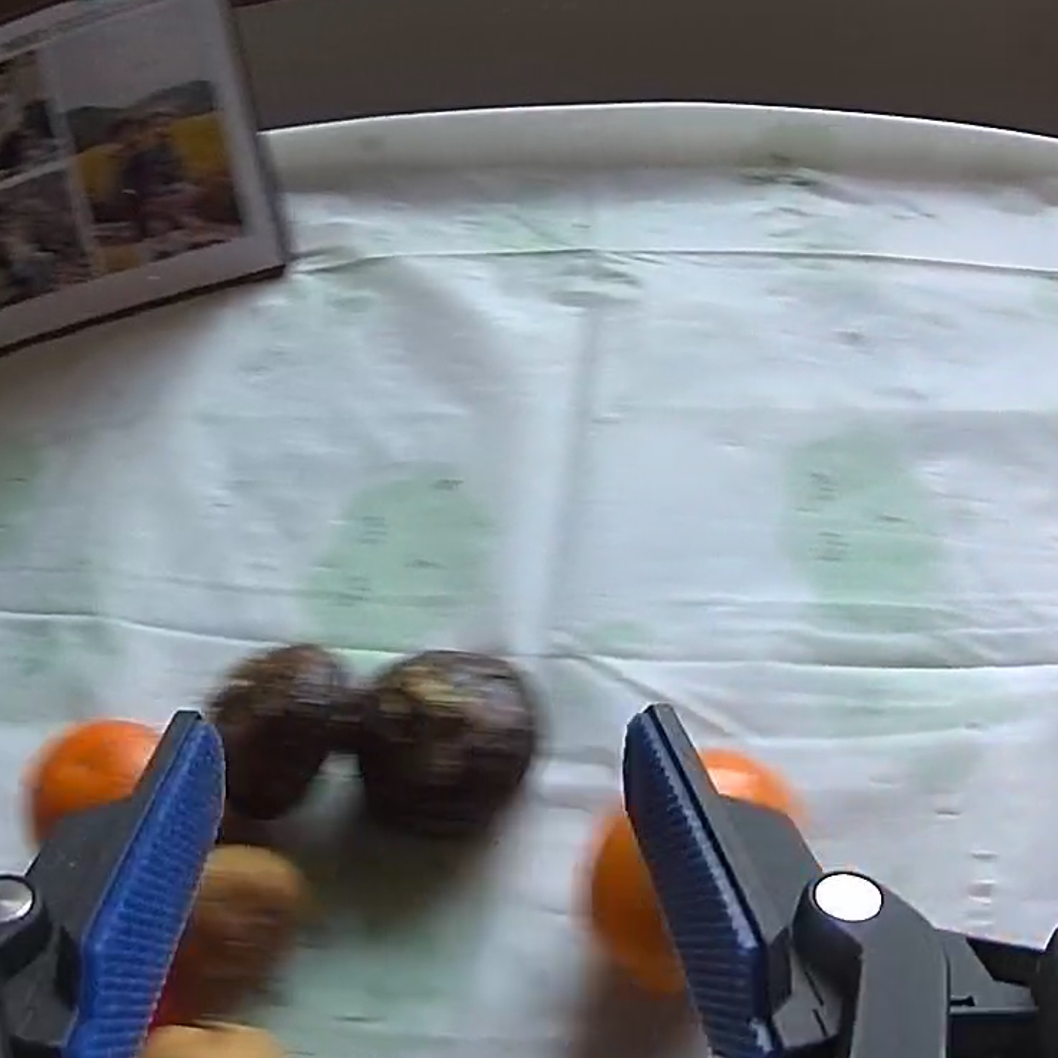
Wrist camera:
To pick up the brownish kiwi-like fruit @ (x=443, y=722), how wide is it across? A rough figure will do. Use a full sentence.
Measured across, the brownish kiwi-like fruit @ (x=443, y=722) comes to 3 cm.
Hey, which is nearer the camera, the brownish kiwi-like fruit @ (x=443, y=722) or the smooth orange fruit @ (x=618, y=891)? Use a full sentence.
Between the brownish kiwi-like fruit @ (x=443, y=722) and the smooth orange fruit @ (x=618, y=891), the one that comes first in depth is the smooth orange fruit.
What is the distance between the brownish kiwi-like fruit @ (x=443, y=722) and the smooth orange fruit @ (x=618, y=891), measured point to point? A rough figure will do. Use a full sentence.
A string stretched from the brownish kiwi-like fruit @ (x=443, y=722) to the smooth orange fruit @ (x=618, y=891) would measure 5 cm.
